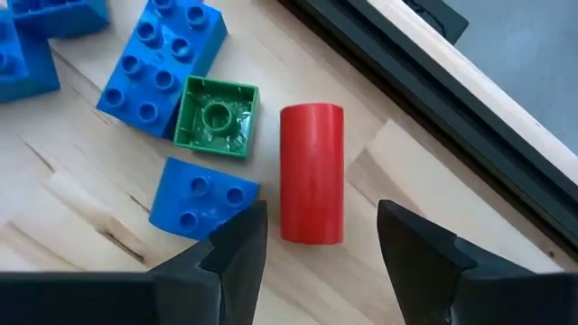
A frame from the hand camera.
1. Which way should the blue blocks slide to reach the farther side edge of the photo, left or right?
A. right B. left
A. right
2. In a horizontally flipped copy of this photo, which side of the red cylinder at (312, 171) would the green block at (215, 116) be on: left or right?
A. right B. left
A. right
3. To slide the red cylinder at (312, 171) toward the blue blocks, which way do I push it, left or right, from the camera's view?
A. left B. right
A. left
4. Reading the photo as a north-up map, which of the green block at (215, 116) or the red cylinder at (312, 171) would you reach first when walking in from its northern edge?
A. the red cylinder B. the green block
B. the green block
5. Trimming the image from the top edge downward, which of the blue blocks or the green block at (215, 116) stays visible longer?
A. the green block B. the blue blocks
A. the green block
